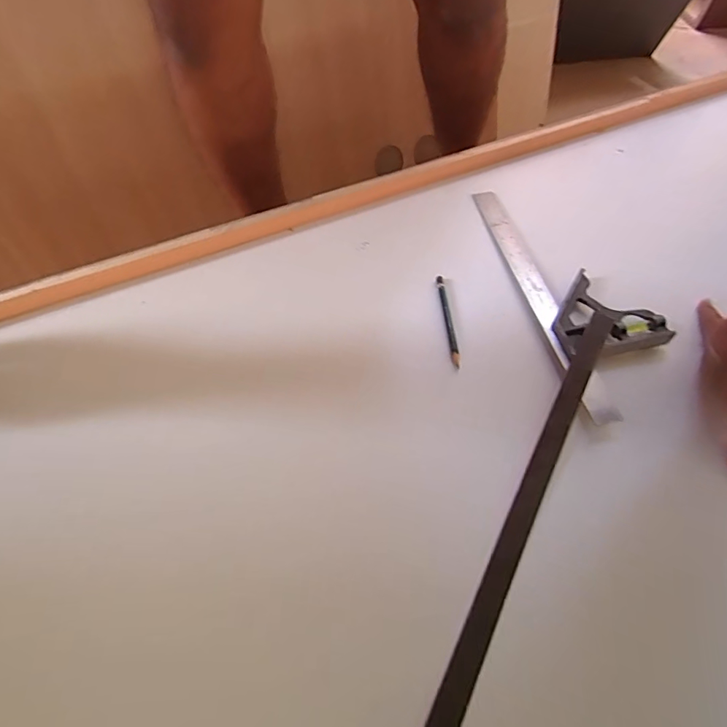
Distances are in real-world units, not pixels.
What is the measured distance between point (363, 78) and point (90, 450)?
0.730 meters

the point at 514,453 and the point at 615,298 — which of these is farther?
the point at 615,298

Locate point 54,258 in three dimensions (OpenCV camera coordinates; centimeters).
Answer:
(-48.8, -16.5, 72.9)

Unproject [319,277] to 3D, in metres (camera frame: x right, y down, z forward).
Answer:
(-0.047, -0.093, 0.491)

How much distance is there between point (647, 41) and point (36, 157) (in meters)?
1.458

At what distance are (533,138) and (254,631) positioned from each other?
62.3 cm

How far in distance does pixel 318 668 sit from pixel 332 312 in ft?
1.106

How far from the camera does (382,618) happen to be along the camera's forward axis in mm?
383

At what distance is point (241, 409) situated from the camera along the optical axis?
1.544 feet

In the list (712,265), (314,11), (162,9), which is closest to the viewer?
(162,9)

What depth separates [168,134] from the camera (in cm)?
71.6

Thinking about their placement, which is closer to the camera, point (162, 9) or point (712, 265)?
point (162, 9)

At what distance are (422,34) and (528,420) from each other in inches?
18.59

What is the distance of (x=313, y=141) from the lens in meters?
0.821

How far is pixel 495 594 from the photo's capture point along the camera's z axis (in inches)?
12.32

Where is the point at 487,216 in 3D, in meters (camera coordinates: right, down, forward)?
(0.140, -0.166, 0.512)

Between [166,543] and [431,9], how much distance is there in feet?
2.039

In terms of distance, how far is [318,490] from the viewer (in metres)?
0.453

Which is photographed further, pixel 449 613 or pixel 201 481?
pixel 201 481

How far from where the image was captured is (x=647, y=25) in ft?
3.919

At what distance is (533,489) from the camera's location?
0.351 metres

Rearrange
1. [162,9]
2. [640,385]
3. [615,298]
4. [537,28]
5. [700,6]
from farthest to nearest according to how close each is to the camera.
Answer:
[700,6], [537,28], [615,298], [640,385], [162,9]

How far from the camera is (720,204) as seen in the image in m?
0.623
